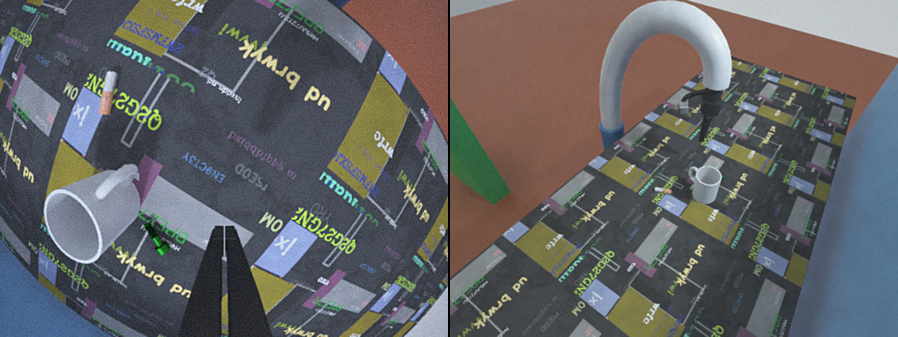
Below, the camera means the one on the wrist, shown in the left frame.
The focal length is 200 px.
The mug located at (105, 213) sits 15.5 centimeters from the camera.
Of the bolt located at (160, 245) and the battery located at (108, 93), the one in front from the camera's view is the battery.
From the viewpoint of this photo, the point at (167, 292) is 25.5 centimeters away.
